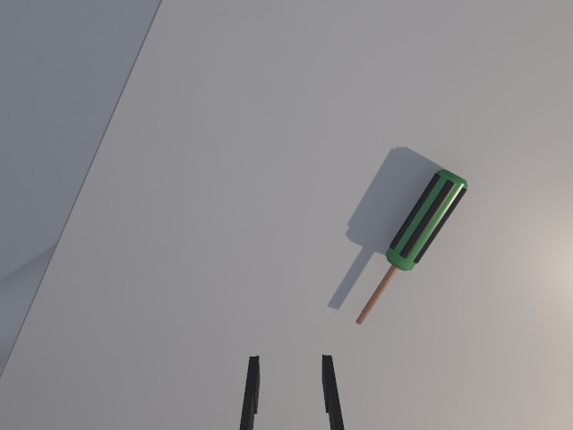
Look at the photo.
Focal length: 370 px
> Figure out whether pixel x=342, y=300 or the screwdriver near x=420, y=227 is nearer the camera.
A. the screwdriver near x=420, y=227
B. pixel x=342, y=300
A
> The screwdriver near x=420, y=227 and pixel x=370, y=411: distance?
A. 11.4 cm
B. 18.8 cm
B
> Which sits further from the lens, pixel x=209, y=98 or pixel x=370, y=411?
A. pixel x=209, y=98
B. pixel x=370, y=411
B
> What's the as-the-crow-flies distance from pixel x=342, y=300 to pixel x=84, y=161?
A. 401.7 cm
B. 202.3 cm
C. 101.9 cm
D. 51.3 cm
C
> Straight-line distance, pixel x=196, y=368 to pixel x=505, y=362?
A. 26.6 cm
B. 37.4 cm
A
